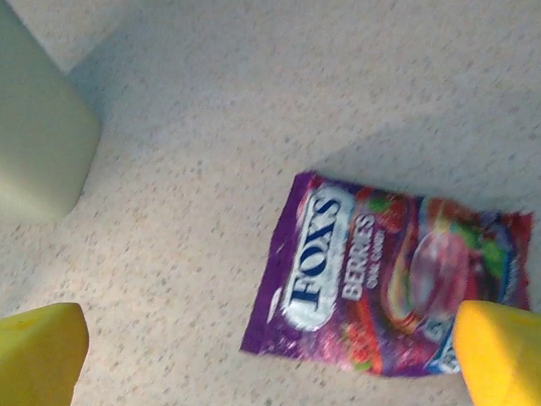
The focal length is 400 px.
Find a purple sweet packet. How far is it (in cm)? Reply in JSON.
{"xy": [393, 283], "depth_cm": 22.7}
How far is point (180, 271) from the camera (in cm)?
29.7
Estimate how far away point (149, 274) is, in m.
0.300
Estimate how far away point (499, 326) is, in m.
0.076
